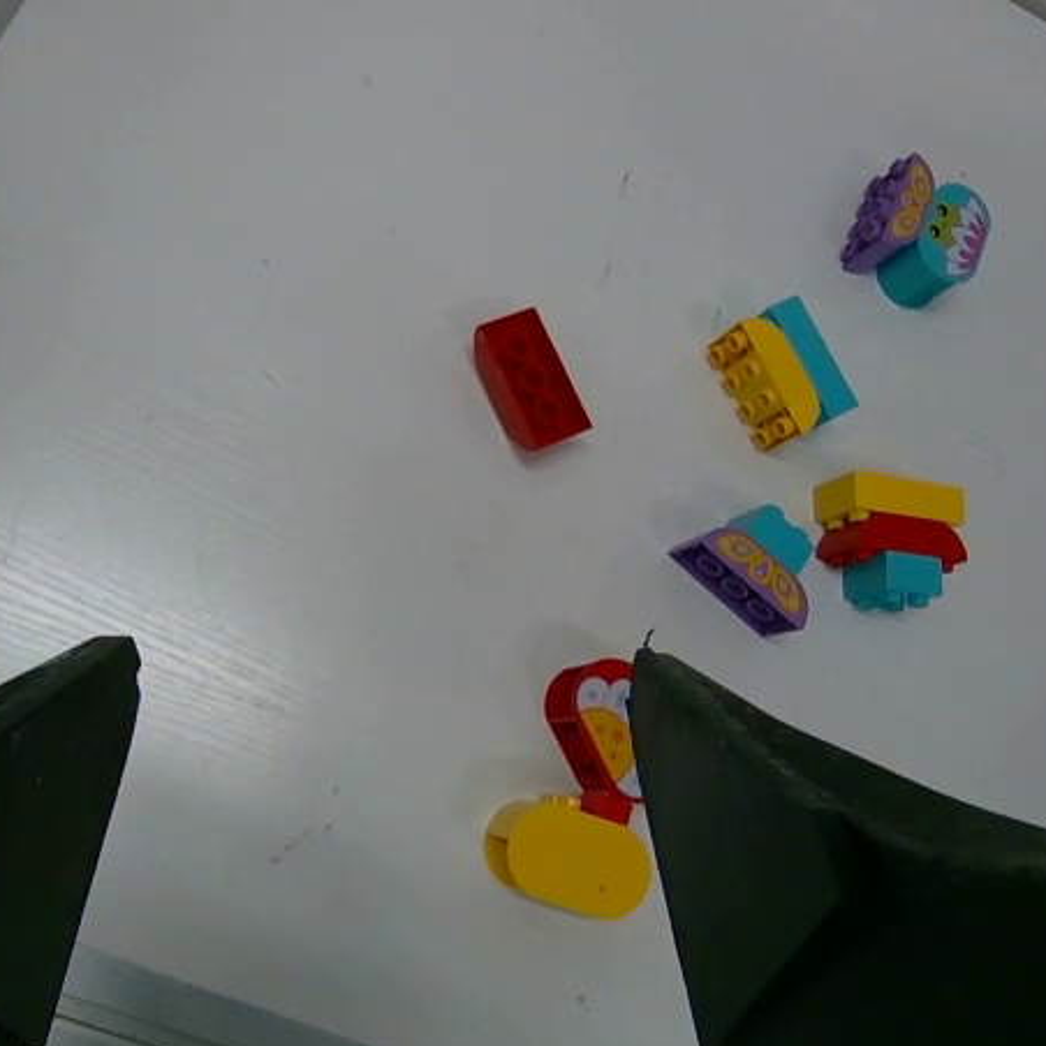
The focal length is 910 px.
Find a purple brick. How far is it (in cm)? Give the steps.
Position in the image: (894, 202)
Opposite edges: (862, 271), (920, 155)
Size in the image = sqrt((920 - 862)^2 + (271 - 155)^2) = 130 px
Actual size ≈ 6.8 cm
Depth = focal length * actual size / size in the image = 910 * 6.8 / 130 = 47.6 cm
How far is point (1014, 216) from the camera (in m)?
0.536
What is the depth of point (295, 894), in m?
0.369
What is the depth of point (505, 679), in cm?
40.7
